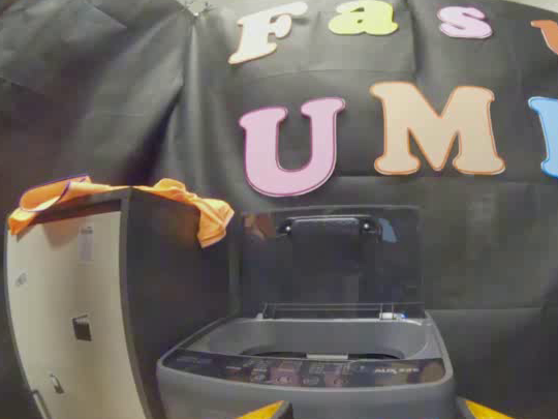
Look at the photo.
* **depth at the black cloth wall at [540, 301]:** 60.5 centimeters
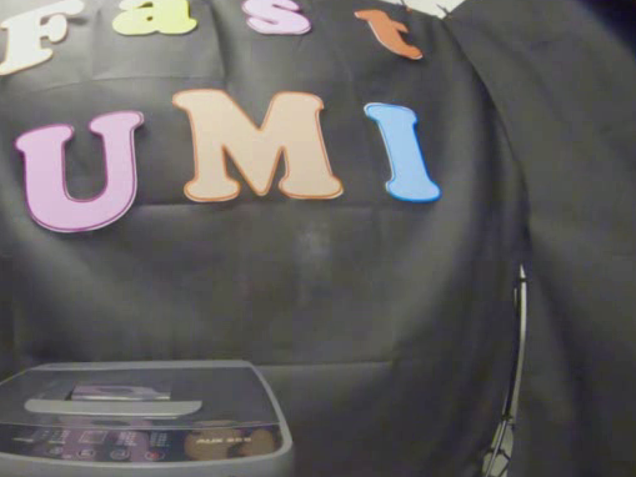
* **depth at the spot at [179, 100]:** 79.4 centimeters
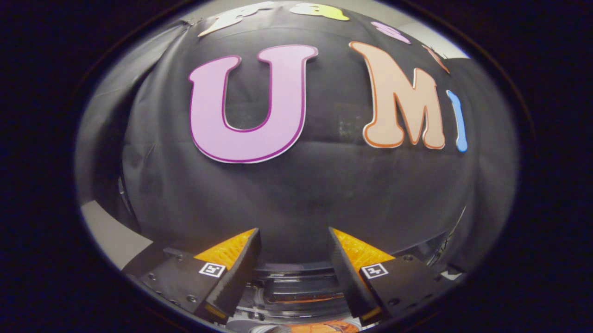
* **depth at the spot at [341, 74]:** 22.2 centimeters
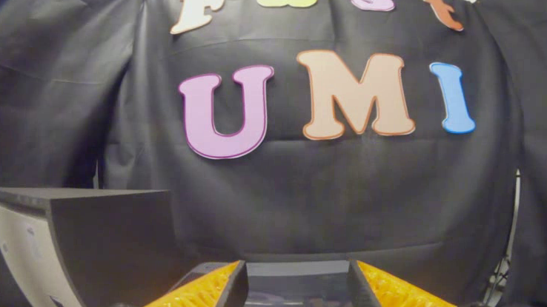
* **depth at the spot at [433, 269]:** 55.4 centimeters
